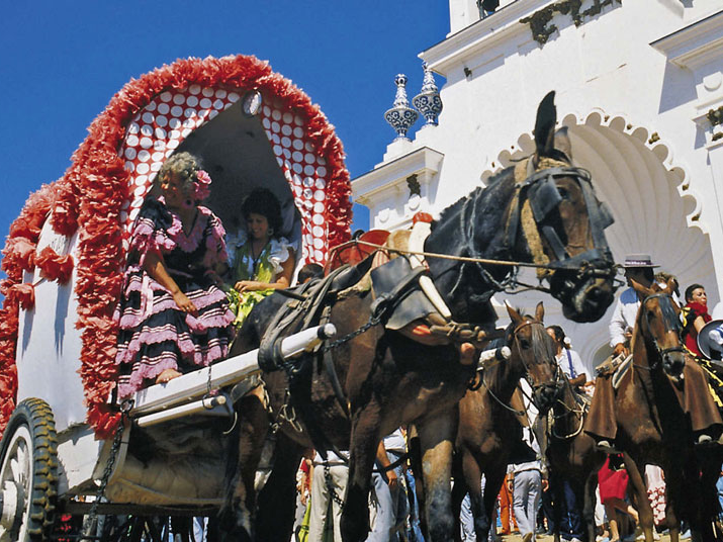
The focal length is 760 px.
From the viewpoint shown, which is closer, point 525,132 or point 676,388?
point 676,388

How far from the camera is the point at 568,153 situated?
3.74 meters

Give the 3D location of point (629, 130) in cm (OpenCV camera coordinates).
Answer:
(461, -241, 1340)

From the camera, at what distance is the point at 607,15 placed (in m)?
14.4

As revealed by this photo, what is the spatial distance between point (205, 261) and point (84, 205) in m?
0.99

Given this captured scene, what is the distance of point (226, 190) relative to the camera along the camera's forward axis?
6191 millimetres

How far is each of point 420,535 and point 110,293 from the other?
5.41 m

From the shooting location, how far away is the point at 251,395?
4.67 meters

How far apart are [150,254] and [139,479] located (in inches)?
57.4

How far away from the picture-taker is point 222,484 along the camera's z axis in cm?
514

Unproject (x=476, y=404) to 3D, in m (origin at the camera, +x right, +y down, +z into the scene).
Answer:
(1.01, 1.17, 6.74)

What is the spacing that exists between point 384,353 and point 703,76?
10.8m

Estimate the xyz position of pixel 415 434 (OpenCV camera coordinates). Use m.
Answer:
(0.43, 1.31, 6.13)

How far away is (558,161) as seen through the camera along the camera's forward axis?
3663 mm

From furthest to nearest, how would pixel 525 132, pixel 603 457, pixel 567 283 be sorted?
pixel 525 132, pixel 603 457, pixel 567 283

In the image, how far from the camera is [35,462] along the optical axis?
4532 mm

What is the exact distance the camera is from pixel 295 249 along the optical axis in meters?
5.73

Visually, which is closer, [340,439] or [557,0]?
[340,439]

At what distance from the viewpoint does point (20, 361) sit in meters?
5.80

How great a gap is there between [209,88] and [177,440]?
93.0 inches

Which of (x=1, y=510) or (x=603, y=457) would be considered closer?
(x=1, y=510)

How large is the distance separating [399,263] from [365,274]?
12.6 inches

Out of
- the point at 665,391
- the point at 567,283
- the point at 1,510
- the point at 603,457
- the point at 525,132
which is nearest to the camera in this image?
the point at 567,283
